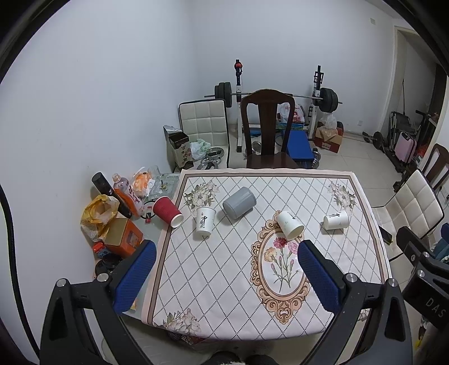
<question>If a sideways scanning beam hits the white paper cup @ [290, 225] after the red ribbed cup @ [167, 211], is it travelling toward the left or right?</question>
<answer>right</answer>
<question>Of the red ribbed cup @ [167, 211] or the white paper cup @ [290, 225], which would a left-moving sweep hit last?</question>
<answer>the red ribbed cup</answer>
